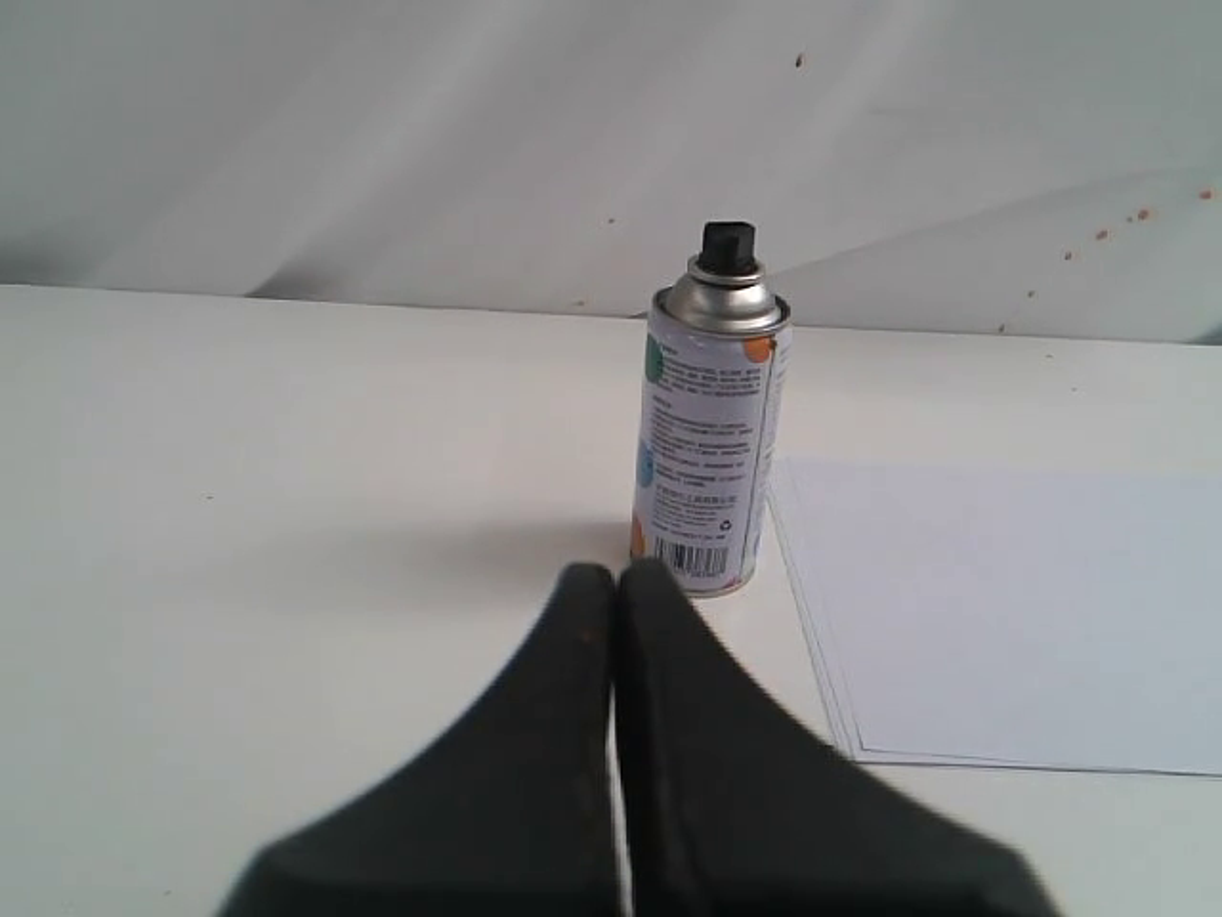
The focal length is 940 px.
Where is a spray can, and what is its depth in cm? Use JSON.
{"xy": [718, 329], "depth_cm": 36.9}
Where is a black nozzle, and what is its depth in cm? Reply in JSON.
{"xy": [728, 249], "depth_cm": 37.7}
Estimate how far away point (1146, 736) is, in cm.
37.2
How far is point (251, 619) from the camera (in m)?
0.408
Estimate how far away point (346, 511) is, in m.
0.479
